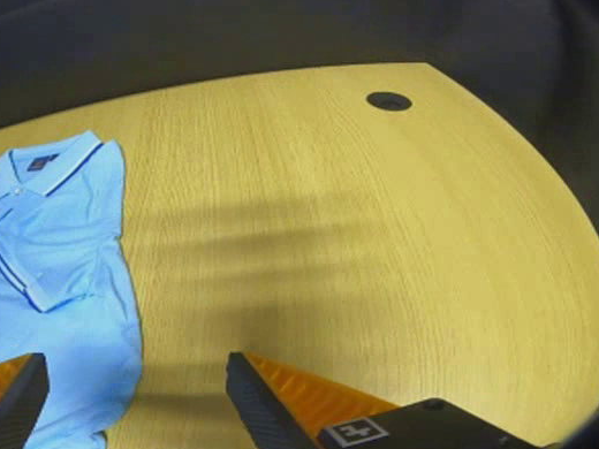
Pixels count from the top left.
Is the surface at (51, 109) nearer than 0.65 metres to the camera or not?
yes

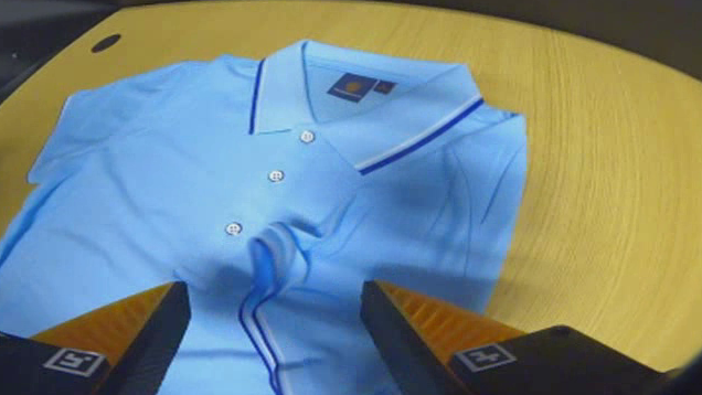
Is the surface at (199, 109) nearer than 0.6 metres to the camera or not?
yes

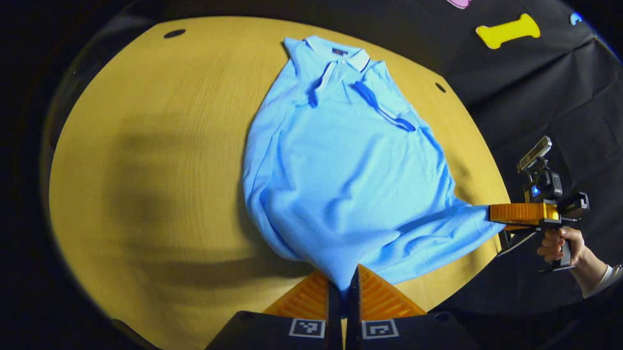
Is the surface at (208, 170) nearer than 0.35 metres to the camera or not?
yes

